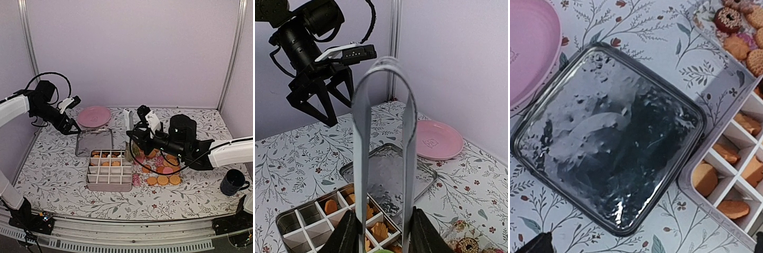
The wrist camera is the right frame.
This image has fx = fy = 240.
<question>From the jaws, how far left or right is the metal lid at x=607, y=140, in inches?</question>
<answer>left by 2.2 in</answer>
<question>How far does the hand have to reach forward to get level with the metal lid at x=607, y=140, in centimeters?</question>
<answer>17.9 cm</answer>
